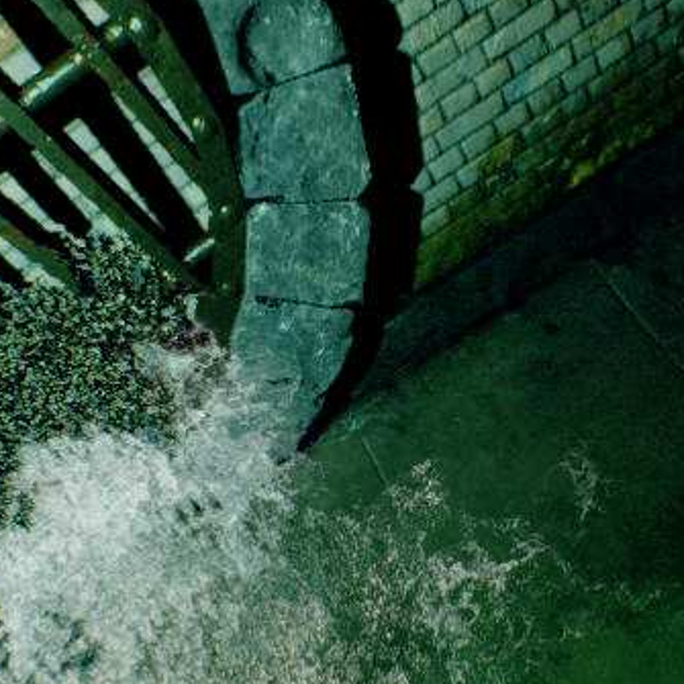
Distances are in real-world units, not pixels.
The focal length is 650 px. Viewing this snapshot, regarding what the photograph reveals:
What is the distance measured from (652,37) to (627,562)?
6.65 ft

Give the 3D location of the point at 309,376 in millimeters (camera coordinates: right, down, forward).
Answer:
(-126, 152, 2727)

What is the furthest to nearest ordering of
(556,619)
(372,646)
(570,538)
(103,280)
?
(103,280) > (372,646) > (570,538) > (556,619)

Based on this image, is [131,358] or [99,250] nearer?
[99,250]

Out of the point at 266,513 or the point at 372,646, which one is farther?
the point at 266,513

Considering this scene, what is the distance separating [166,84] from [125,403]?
4.45 ft

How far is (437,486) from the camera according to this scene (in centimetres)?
265

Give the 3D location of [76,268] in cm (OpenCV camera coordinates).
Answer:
(-94, -25, 244)

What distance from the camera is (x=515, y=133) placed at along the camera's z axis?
106 inches

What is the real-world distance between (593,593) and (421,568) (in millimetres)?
672

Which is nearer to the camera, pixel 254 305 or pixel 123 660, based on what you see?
pixel 254 305

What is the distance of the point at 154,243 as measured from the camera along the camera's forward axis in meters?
2.41

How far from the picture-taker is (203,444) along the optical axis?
280 centimetres

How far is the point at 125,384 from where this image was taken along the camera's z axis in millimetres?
2904

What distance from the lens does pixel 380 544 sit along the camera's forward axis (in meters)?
2.64

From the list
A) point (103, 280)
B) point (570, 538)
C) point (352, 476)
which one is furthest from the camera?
point (352, 476)

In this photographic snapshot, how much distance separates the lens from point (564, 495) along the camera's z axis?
7.70 feet

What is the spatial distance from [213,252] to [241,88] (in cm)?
61

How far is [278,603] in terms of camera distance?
107 inches

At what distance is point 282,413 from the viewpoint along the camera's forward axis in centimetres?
279

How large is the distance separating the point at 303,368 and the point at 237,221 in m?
0.66

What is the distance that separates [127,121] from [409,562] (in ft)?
6.39

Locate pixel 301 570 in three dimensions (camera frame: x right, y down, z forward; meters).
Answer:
(-0.17, 0.98, 2.75)
